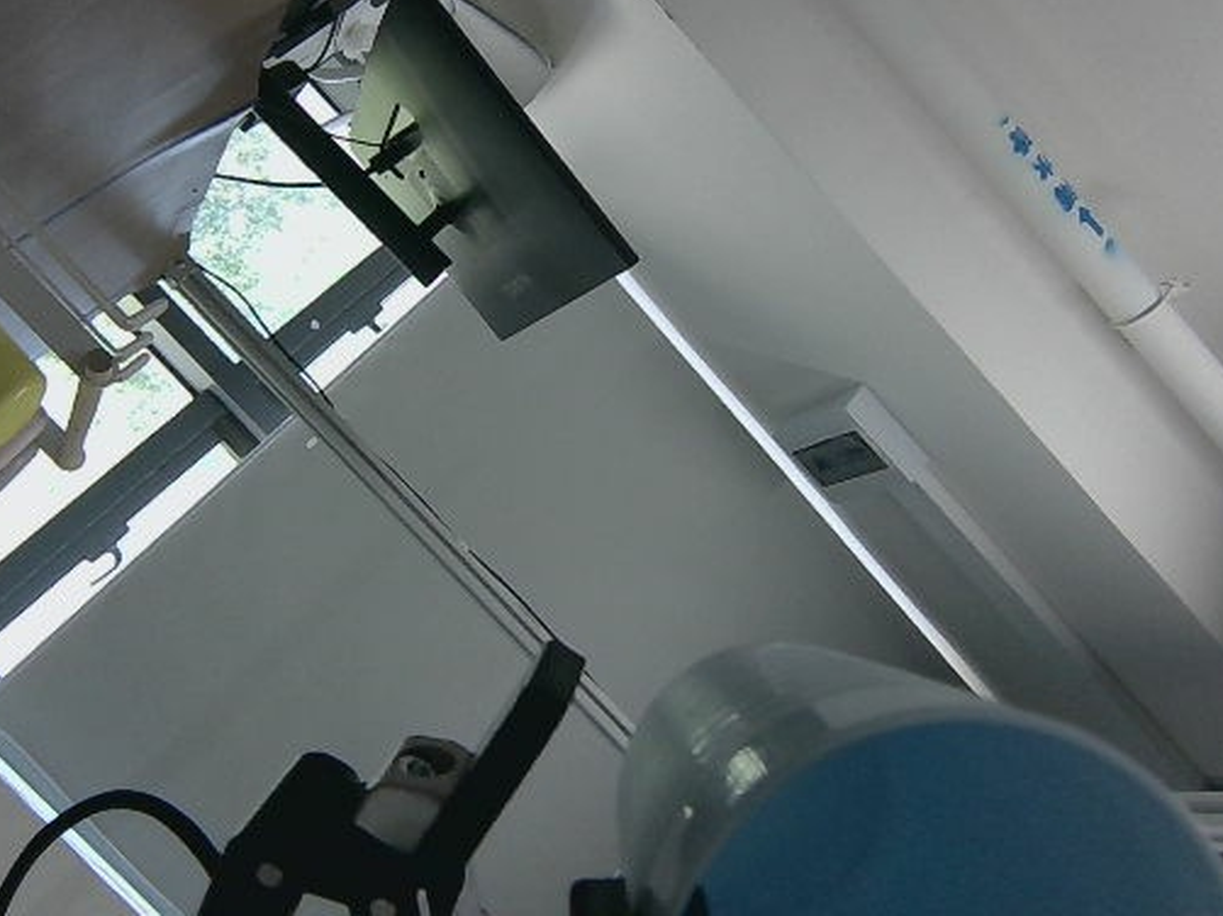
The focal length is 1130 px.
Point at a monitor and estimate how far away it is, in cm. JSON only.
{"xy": [449, 171], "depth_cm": 114.0}
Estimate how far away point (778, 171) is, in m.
2.374
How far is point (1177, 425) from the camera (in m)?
2.538
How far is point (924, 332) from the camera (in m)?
2.404
